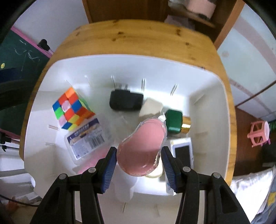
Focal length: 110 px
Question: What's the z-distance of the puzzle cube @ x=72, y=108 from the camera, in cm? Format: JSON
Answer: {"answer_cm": 14.2}

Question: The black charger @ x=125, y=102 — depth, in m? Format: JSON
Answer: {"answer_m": 0.183}

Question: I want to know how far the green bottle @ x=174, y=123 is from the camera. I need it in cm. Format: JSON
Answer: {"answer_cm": 16.0}

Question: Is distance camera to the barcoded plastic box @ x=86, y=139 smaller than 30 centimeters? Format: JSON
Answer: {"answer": true}

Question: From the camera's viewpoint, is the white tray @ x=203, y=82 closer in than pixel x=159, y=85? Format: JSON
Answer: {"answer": true}

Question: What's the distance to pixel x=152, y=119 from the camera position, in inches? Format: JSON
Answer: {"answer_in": 4.6}

